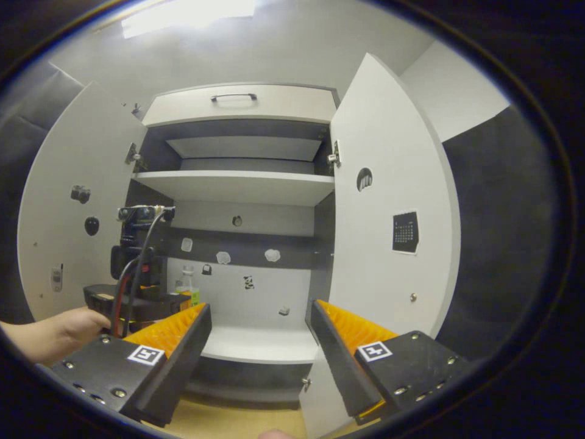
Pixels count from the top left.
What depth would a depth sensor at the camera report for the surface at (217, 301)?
58.9 cm.
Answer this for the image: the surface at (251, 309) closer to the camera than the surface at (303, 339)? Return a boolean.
False
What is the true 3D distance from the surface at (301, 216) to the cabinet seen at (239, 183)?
29.1 cm.
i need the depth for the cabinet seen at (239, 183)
42.6 cm.
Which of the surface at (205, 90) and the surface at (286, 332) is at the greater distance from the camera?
The surface at (286, 332).
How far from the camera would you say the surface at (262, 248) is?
63.3 cm.
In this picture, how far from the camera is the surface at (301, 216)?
66.3 cm.
